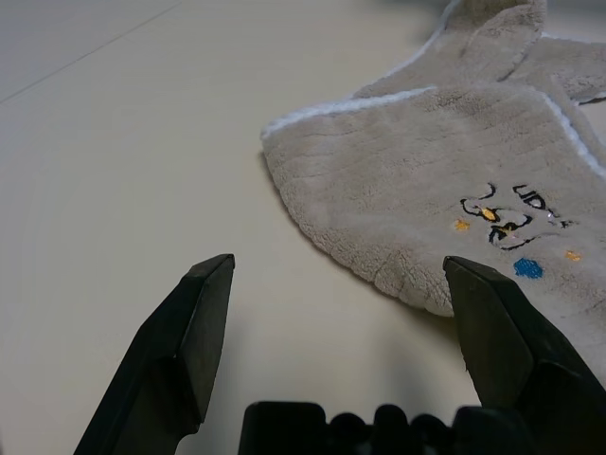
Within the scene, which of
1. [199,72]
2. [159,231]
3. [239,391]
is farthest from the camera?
[199,72]

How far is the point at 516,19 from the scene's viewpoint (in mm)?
327

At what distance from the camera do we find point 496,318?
3.49 inches

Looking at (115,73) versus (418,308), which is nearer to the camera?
(418,308)

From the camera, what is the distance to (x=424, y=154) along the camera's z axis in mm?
242

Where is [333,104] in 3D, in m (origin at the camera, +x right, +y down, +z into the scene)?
(0.022, -0.089, 0.267)

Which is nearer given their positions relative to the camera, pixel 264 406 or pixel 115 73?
pixel 264 406

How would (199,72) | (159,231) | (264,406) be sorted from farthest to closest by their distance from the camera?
(199,72)
(159,231)
(264,406)

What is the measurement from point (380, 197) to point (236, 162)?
0.106 meters

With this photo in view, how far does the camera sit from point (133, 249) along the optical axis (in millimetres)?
223

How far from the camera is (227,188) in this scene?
0.815 ft

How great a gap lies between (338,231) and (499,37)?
26.3 cm

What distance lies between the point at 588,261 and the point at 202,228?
209 mm

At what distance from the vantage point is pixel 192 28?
1.393ft

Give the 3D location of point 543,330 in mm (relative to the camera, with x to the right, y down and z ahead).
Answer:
(52, 22, 80)

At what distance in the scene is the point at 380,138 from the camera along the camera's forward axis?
24.9cm

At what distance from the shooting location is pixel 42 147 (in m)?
0.302

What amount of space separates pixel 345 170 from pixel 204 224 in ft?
0.304

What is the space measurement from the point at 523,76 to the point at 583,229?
16.1cm

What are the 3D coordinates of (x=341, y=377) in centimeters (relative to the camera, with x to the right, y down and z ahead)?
(1.7, 6.5, 16.5)

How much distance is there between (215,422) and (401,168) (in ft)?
0.568

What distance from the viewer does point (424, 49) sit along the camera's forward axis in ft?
1.107
